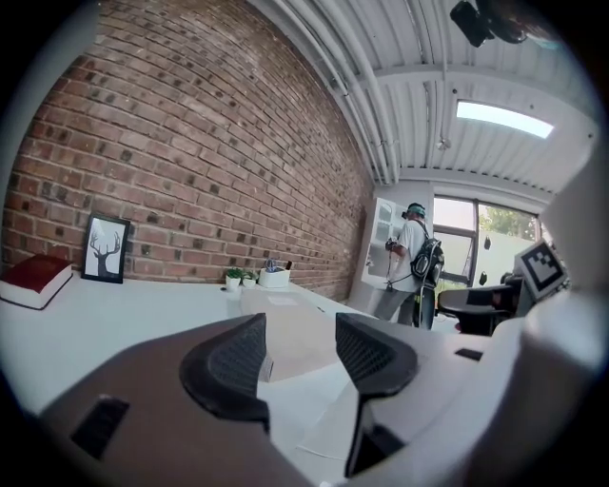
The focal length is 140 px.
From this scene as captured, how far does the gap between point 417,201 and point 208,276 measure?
3.126 metres

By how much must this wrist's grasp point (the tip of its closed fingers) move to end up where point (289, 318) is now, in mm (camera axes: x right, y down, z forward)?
(-47, 143, 245)

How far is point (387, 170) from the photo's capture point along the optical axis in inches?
81.01

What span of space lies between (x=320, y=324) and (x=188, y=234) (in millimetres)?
574

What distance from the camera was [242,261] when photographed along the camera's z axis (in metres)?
0.699

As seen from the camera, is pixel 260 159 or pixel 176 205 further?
pixel 260 159

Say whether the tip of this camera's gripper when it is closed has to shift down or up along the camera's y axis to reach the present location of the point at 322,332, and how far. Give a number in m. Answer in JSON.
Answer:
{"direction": "down", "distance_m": 0.158}

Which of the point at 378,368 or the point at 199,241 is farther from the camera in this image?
the point at 199,241

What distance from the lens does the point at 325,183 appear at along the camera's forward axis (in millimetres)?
1201

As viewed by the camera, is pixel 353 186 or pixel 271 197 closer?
pixel 271 197

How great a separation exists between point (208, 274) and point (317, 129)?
126.0 cm

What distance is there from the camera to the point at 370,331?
65mm

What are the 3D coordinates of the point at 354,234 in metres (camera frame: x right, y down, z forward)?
(0.724, -0.136, 2.017)

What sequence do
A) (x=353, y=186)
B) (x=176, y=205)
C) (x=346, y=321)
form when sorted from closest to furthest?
(x=346, y=321), (x=176, y=205), (x=353, y=186)

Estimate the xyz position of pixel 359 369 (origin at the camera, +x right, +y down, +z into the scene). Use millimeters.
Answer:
(32, 74, 65)

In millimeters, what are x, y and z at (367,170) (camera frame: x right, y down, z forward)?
(1074, -1244, 2177)

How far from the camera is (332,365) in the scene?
0.894 ft

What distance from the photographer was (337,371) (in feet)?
0.838

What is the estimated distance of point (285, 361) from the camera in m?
0.207

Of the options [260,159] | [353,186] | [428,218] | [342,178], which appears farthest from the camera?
[428,218]

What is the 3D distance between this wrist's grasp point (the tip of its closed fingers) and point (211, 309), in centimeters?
43.3

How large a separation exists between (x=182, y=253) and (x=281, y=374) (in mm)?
550

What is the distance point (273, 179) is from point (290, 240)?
40.4cm

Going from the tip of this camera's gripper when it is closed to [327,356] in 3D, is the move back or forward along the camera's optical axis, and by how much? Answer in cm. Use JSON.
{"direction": "forward", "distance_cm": 15.7}

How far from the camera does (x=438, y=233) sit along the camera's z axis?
213.9 centimetres

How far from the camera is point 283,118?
0.719 metres

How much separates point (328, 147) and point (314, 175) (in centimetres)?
37.7
